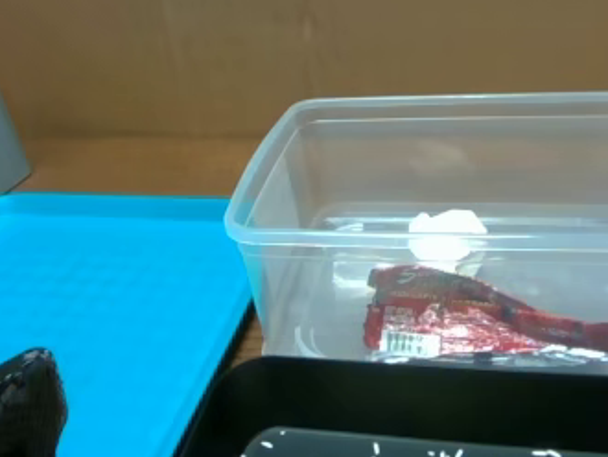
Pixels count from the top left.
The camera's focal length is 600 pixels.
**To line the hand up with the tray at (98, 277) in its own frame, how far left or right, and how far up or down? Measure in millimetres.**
184 millimetres left, 188 millimetres down.

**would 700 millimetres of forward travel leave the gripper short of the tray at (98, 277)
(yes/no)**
No.

